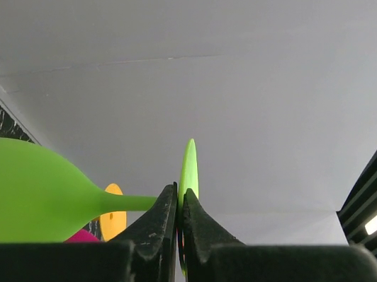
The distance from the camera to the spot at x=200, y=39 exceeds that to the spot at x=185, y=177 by 41.2 cm.
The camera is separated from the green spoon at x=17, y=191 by 14.3 cm.
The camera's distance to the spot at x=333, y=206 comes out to 114.5 cm.
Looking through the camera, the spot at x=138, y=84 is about 62.7 cm away.
